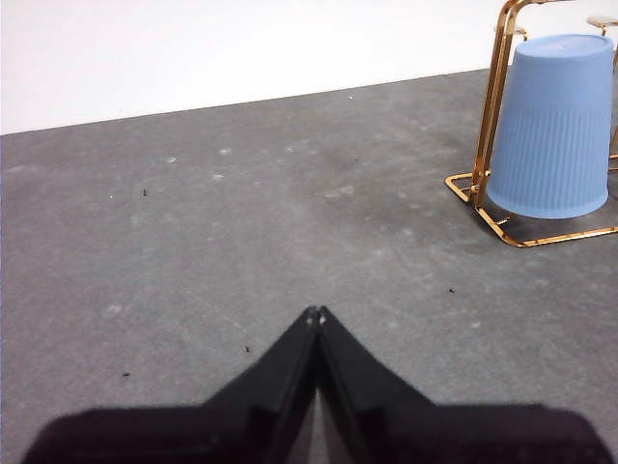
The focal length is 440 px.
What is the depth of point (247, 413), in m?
0.056
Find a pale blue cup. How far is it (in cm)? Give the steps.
Position in the image: (550, 159)
Edges: (546, 218), (554, 36)
Apparent size = sqrt((554 - 546)^2 + (218 - 36)^2) = 182 px
Real size ≈ 12.2 cm
Depth = focal length * real size / apparent size = 440 * 12.2 / 182 = 29.5 cm
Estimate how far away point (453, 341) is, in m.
0.277
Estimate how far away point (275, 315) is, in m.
0.306
